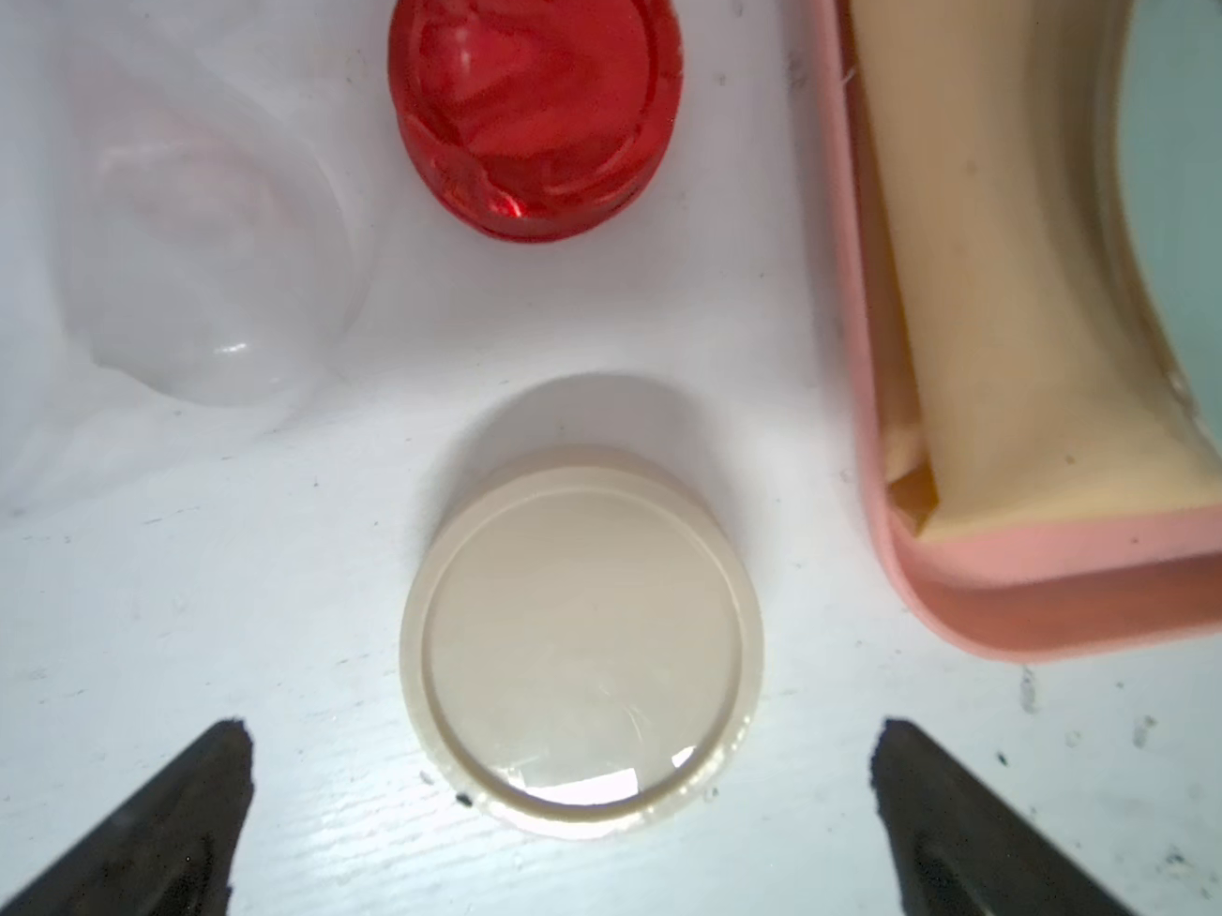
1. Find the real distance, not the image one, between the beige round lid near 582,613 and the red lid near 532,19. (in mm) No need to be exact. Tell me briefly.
Just about 120 mm.
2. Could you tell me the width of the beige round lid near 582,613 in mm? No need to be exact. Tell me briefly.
roughly 79 mm
